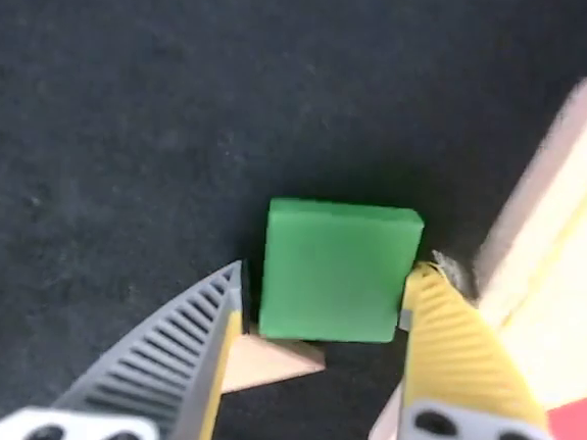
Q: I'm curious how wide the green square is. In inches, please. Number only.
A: 1.3
